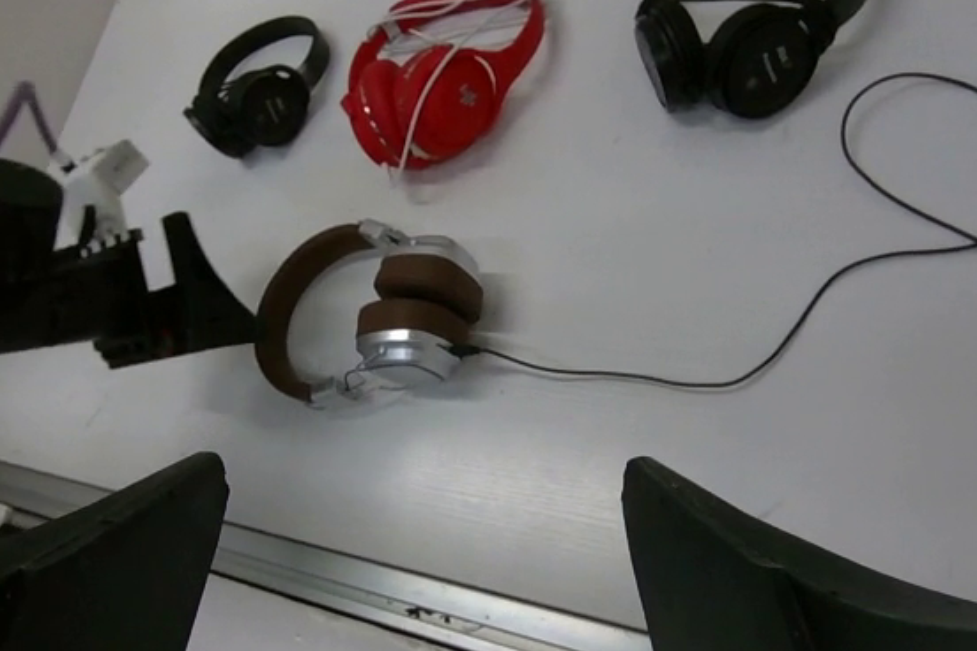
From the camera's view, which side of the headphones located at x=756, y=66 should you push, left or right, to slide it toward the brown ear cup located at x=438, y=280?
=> right
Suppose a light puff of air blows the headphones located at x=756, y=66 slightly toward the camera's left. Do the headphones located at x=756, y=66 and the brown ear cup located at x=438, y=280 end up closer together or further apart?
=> closer together
